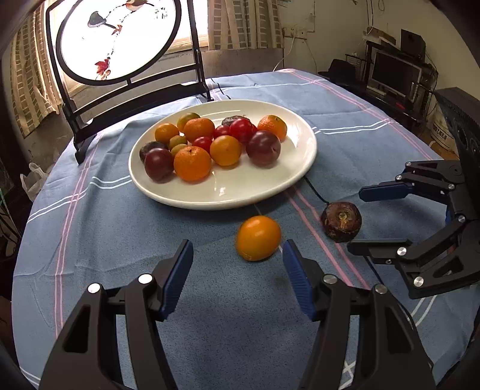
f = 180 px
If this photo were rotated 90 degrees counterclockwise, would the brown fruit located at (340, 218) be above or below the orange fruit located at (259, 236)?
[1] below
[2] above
2
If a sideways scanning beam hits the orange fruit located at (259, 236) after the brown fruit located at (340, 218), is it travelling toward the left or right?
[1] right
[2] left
2
